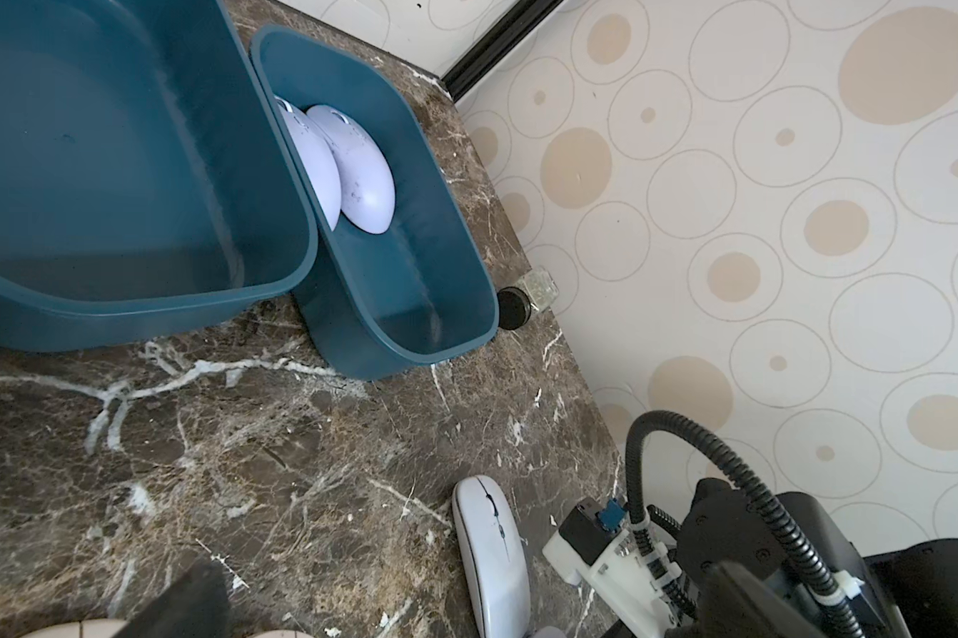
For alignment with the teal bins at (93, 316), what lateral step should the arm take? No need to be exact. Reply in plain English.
0.13 meters left, roughly.
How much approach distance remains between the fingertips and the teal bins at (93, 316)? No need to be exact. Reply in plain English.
0.09 meters more.
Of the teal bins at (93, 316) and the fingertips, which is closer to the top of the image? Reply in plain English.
The teal bins at (93, 316) is nearer the top of the image than the fingertips.
